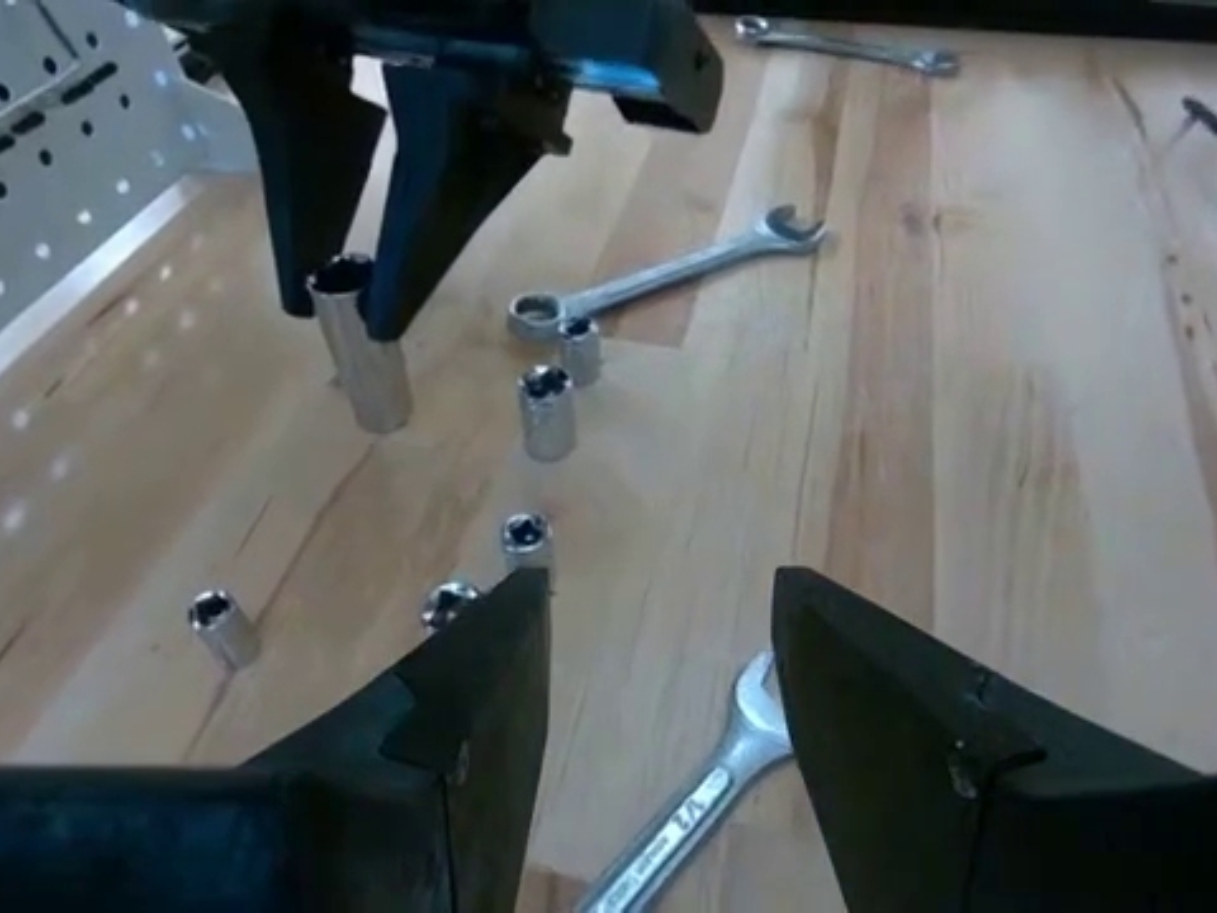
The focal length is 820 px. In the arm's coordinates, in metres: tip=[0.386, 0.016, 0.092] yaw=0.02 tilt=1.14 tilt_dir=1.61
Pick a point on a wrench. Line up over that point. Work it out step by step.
Wrench: pixel (685, 812)
Going straight down, the gripper lands at: (667, 864)
Gap right in the picture ≈ 0.005 m
Gap up in the picture ≈ 0.011 m
Picture right, in the arm's axes = (cos(yaw), sin(yaw)) = (cos(0.02), sin(0.02)) = (1.000, 0.020)
Picture up, in the arm's axes = (-sin(yaw), cos(yaw)) = (-0.020, 1.000)
Move = gap right × picture right + gap up × picture up = 0.005 × (1.000, 0.020) + 0.011 × (-0.020, 1.000) = (0.005, 0.011) m
New position = tip + move = (0.386, 0.016) + (0.005, 0.011) = (0.391, 0.027) m
Distance to move = √(0.005² + 0.011²) = 0.012 m
Lined up before the move (within 0.02 m)? 0.012 < 0.02, so yes
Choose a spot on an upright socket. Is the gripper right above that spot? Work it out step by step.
Upright socket: pixel (366, 381)
Going straight down, the gripper lands at: (667, 864)
Gap right in the picture ≈ -0.085 m
Gap up in the picture ≈ 0.133 m
Picture right, in the arm's axes = (cos(yaw), sin(yaw)) = (cos(0.02), sin(0.02)) = (1.000, 0.020)
Picture up, in the arm's axes = (-sin(yaw), cos(yaw)) = (-0.020, 1.000)
Move = gap right × picture right + gap up × picture up = -0.085 × (1.000, 0.020) + 0.133 × (-0.020, 1.000) = (-0.088, 0.131) m
New position = tip + move = (0.386, 0.016) + (-0.088, 0.131) = (0.298, 0.147) m
Distance to move = √((-0.088)² + 0.131²) = 0.158 m
Lined up (within 0.02 m)? 0.158 ≥ 0.02, so no
